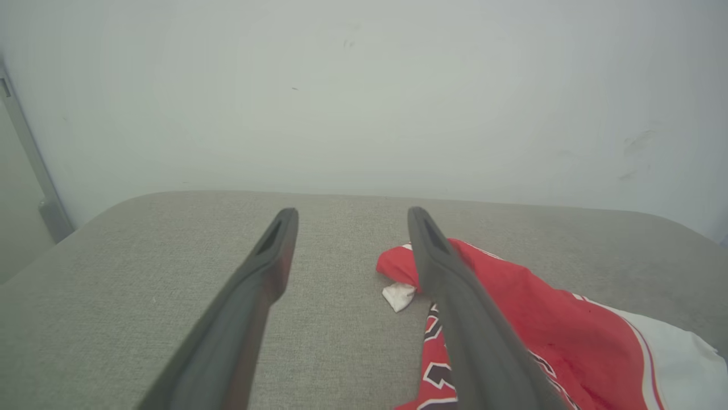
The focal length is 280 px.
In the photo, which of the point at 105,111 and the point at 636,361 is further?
the point at 105,111

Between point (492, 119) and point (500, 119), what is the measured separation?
0.064ft

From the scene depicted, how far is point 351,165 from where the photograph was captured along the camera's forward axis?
0.66 metres

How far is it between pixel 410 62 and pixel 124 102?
60.6cm

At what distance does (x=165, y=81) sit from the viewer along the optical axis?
0.56 m

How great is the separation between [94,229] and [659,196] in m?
1.26

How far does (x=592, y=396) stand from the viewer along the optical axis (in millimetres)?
207

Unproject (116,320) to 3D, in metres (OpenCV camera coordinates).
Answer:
(-0.227, 0.115, 0.247)

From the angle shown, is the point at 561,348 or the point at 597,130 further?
the point at 597,130

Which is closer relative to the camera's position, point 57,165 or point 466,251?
point 466,251

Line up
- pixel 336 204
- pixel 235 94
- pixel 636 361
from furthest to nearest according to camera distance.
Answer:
pixel 235 94
pixel 336 204
pixel 636 361

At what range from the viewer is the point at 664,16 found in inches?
21.28

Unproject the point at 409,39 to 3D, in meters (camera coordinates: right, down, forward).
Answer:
(0.093, -0.308, 0.545)

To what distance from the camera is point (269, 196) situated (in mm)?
486

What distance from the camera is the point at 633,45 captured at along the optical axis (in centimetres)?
56.6

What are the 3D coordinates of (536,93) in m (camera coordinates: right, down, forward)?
(0.384, -0.225, 0.602)

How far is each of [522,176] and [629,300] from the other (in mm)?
425

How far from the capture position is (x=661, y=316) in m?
0.29

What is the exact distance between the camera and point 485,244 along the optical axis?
1.269ft

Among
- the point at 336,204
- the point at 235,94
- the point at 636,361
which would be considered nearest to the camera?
the point at 636,361

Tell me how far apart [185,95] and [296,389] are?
59.9 centimetres

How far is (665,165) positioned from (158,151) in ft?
4.15

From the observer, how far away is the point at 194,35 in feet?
1.72
